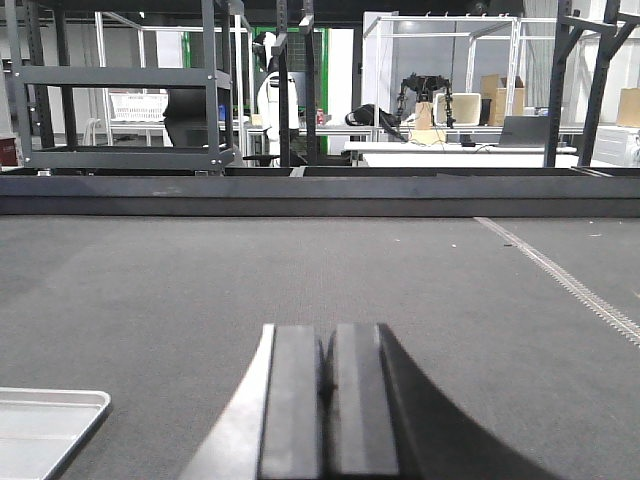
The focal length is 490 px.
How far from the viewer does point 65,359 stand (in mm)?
475

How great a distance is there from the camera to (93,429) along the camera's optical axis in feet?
1.227

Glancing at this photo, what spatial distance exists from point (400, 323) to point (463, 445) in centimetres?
48.7

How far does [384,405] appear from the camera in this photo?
82mm

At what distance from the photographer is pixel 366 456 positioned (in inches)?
2.86

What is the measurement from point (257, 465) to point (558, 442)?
36.0cm

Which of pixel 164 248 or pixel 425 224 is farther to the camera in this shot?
pixel 425 224

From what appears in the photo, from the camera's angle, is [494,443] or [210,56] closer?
[494,443]

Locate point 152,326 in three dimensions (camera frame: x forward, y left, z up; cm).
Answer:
(54.4, 18.1, -11.4)

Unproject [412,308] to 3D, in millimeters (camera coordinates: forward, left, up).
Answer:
(588, -113, -102)

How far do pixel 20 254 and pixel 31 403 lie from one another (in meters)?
0.472

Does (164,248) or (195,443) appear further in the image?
(164,248)

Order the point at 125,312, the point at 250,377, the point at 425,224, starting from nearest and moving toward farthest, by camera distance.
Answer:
the point at 250,377 → the point at 125,312 → the point at 425,224

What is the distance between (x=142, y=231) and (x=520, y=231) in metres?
0.702

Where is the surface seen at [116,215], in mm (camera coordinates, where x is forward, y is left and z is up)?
(1053, 426, 15)

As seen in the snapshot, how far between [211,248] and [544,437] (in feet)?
1.927

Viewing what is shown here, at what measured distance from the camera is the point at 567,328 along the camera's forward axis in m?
0.533

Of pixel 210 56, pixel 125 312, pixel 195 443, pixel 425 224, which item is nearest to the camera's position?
pixel 195 443

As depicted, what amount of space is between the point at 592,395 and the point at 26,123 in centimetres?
182.8

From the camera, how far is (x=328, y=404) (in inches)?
3.38

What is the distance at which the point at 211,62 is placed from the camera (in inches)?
63.58

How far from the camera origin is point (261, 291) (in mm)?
643

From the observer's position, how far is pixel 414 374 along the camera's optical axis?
3.64 inches
